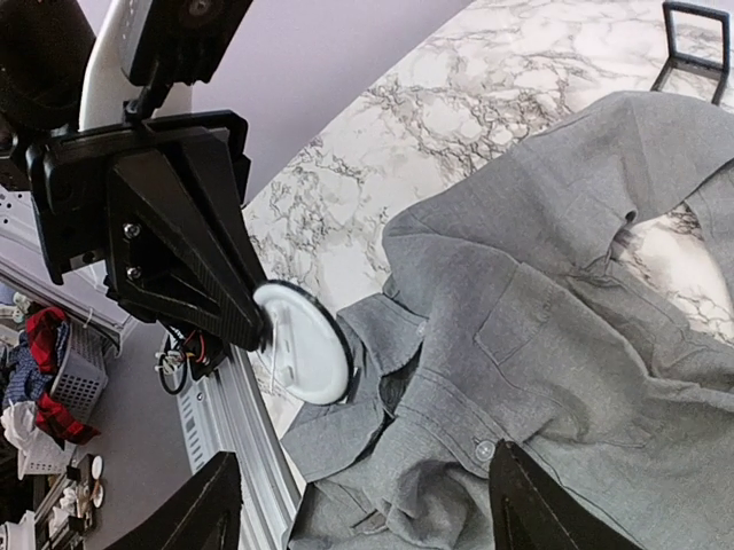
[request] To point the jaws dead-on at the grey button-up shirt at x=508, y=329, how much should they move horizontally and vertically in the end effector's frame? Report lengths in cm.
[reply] right: 9.9, down: 5.4
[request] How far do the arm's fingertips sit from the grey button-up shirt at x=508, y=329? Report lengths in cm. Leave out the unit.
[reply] 18.2
